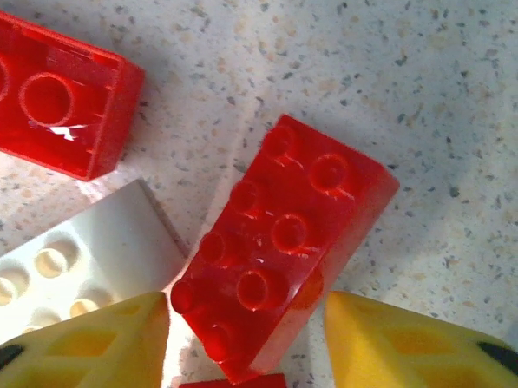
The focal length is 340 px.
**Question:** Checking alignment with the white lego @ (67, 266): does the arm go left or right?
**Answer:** Easy: left.

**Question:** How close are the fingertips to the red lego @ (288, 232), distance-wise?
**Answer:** Estimated at 2.9 centimetres.

